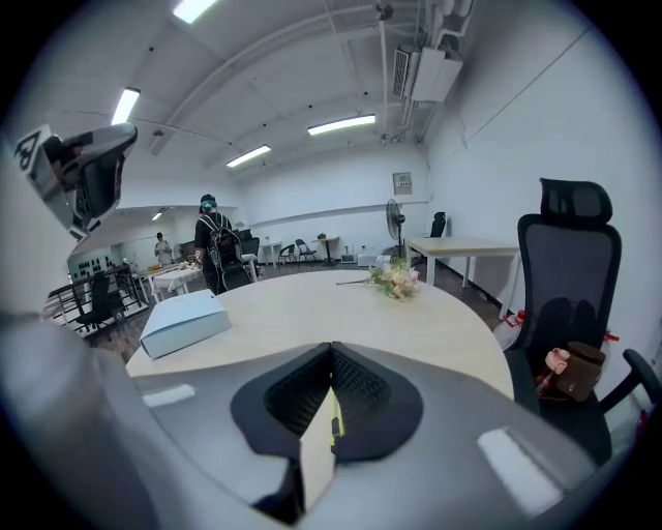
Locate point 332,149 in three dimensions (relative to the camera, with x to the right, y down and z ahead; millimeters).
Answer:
(8, -3135, 3705)

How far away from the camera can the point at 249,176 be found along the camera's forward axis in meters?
4.42

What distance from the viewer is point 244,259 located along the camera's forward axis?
2.12m

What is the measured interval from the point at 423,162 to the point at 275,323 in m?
4.76

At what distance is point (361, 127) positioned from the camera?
2.89 m

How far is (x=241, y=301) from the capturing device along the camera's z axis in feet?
1.91

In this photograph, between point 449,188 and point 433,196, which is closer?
point 449,188

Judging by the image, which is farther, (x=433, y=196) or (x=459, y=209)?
(x=433, y=196)

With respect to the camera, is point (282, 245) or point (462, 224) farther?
point (282, 245)

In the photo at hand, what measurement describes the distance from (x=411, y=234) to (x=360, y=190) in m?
1.81

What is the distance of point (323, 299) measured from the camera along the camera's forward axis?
547 millimetres

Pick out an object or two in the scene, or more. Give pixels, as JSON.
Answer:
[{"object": "knife", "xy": [336, 419]}]

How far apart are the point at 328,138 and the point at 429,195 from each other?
2.95 meters

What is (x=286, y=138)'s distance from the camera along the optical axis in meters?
3.09

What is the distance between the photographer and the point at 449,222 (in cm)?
263.3

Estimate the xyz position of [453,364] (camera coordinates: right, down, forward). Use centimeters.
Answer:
(21.0, 17.4, 20.2)

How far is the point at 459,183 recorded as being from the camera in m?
2.03

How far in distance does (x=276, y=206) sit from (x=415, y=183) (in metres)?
4.04
